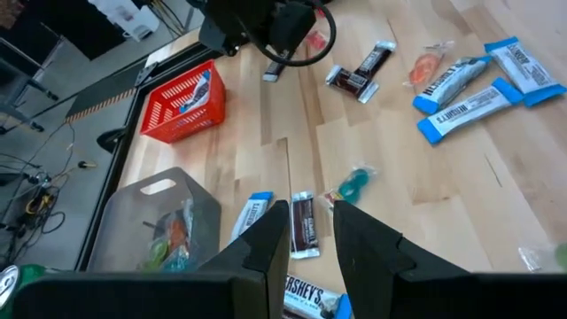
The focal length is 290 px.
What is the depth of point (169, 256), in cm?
36.7
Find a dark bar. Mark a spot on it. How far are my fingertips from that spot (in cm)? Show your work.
Where the fingertips would meet: at (312, 212), depth ≈ 11.0 cm
Dark bar: at (304, 224), depth ≈ 32.0 cm
Forward = object depth − fingertip depth = 32.0 − 11.0 = 21.0 cm
Right of the fingertips ≈ 1.0 cm
Down from the fingertips ≈ 5.0 cm
Total distance = √(forward² + right² + down²) = √(21.0² + 1.0² + 5.0²) = 21.6 cm
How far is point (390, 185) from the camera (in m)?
0.307
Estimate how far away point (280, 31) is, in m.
0.360
